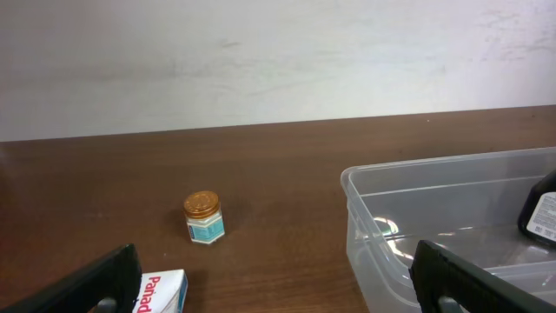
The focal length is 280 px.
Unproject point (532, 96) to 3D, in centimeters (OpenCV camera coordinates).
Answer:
(59.5, -14.3, 65.6)

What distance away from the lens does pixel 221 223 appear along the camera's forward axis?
1.071ft

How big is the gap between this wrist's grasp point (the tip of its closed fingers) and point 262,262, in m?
0.221

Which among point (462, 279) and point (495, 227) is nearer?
point (462, 279)

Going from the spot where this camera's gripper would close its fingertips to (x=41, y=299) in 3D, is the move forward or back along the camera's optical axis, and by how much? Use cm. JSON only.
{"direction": "back", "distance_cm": 3.5}

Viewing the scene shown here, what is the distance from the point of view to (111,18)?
508 mm

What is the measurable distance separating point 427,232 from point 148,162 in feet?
1.454

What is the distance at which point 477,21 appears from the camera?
565 mm

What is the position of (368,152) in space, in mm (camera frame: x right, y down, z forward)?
(159, -8, 500)

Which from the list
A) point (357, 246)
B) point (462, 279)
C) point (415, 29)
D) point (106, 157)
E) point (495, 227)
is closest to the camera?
point (462, 279)

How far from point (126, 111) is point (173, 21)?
0.212m

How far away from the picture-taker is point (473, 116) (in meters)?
0.632

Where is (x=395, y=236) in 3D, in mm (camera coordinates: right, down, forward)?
(132, 89, 318)

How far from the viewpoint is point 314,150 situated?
51.3cm

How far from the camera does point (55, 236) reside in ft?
1.126

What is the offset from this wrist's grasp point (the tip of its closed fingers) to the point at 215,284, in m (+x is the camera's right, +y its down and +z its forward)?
(-0.062, 0.093, 0.183)

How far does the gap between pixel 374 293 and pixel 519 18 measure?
66.2 centimetres

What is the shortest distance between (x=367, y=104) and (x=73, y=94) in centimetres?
61.6

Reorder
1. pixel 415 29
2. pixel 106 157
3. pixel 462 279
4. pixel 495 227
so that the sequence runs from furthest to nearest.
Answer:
pixel 415 29
pixel 106 157
pixel 495 227
pixel 462 279

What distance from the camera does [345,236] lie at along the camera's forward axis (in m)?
0.329

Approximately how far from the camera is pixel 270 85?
59.1cm

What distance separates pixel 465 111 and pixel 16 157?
37.33 inches

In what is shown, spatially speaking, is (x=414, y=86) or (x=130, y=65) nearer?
(x=130, y=65)

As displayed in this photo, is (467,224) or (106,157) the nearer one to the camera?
(467,224)

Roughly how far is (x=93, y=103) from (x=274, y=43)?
38.9 cm

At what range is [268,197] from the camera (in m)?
0.398

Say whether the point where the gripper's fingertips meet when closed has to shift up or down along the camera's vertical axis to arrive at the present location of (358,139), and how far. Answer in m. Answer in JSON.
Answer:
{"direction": "up", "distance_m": 0.068}
